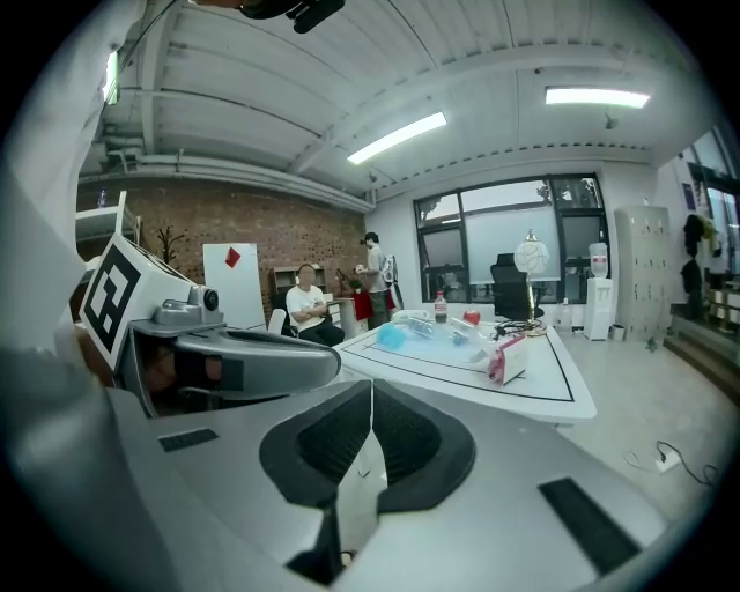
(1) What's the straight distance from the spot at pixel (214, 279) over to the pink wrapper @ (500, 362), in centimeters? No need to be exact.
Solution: 196
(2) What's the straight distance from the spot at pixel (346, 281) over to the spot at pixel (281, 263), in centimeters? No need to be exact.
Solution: 131
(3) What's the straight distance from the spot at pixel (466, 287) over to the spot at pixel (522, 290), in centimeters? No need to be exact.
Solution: 118
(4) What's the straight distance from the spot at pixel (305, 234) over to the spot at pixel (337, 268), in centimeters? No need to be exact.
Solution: 85
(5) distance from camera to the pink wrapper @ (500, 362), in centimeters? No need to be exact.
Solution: 33
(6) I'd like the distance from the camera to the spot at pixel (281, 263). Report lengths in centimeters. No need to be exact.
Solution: 238
